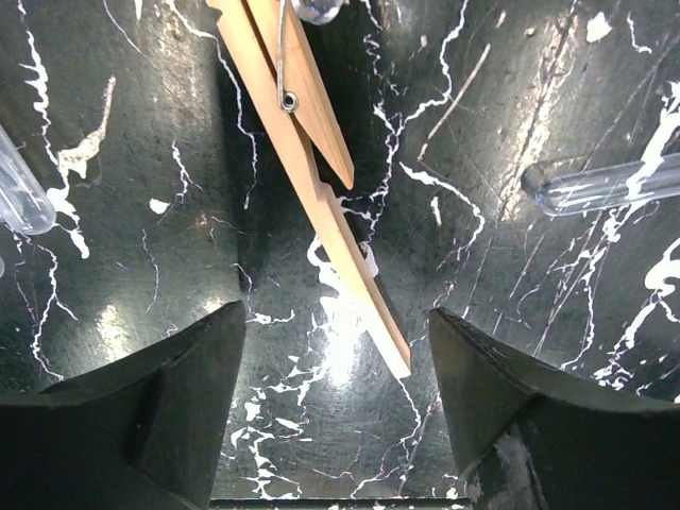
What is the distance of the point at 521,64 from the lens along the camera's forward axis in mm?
113

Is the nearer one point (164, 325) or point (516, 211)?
point (516, 211)

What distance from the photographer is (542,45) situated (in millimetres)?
110

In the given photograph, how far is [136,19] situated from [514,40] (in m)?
0.098

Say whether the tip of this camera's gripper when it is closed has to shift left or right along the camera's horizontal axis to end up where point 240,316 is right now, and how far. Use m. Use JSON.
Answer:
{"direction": "left", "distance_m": 0.033}

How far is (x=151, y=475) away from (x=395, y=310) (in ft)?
0.349

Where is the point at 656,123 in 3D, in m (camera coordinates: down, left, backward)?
(-0.041, -0.095, -0.124)

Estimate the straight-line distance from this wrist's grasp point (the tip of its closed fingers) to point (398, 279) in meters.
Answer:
0.027

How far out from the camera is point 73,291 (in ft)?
0.496

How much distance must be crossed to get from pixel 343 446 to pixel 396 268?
11.8 centimetres

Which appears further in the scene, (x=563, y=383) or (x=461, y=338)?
(x=461, y=338)

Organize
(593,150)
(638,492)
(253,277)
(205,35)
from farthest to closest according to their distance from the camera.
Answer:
(253,277) > (593,150) > (205,35) > (638,492)

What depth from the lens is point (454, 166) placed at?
12.9 cm

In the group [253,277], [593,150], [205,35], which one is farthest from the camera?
[253,277]

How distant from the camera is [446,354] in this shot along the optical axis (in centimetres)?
12.2

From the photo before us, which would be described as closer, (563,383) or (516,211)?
(563,383)

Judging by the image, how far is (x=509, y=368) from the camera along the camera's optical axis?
0.290 ft

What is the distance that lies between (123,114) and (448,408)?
125 millimetres

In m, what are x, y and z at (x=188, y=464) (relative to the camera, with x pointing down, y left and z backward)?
(0.047, 0.035, -0.094)

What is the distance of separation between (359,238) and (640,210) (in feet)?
0.320

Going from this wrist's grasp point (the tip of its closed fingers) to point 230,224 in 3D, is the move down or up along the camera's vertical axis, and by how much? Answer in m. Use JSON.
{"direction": "up", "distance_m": 0.031}

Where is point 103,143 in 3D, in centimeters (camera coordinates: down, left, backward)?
(-3.4, 7.0, -12.1)

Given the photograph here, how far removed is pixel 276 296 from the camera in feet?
0.514

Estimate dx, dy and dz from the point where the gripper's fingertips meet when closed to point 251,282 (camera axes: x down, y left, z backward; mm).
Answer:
(-11, 31, -3)

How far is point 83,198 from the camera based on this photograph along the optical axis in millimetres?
130

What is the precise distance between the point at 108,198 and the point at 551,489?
13.8 cm

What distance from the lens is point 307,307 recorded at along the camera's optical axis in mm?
161
